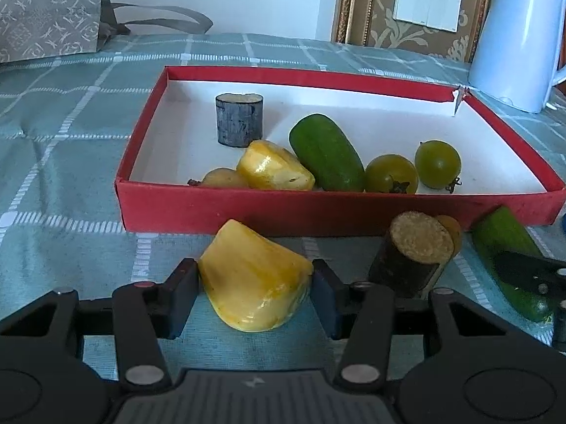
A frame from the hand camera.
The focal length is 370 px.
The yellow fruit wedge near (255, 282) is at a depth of 5.1in.
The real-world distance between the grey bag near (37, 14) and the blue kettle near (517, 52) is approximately 28.1in.
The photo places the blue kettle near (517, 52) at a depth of 17.5in.
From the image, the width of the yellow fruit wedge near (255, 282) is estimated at 1.7in.
